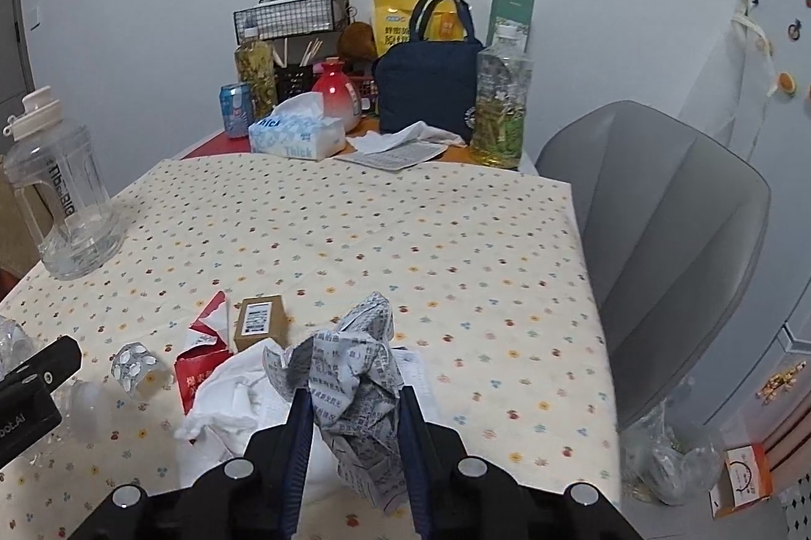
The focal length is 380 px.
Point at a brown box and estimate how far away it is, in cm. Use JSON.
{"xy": [260, 315], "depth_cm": 27.0}
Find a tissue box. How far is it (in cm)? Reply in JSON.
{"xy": [297, 129], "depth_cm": 53.5}
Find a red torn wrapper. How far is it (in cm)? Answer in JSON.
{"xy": [205, 349], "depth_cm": 26.2}
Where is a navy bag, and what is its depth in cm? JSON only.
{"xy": [428, 82], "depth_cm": 56.1}
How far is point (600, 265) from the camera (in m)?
0.592
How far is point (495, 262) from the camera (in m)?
0.355
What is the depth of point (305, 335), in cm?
29.2
